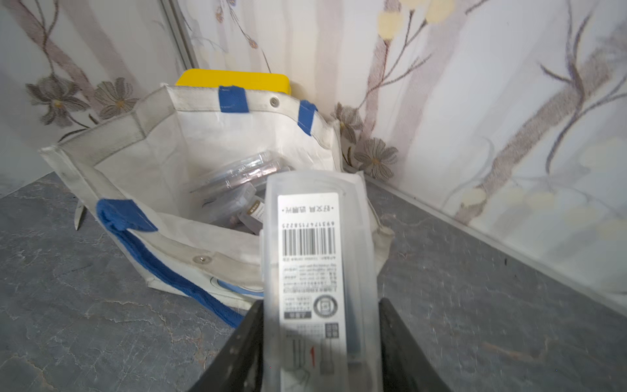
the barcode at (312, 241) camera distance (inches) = 3
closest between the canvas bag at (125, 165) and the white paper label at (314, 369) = white paper label
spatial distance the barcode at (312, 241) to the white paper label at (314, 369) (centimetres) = 4
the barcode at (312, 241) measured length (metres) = 0.02
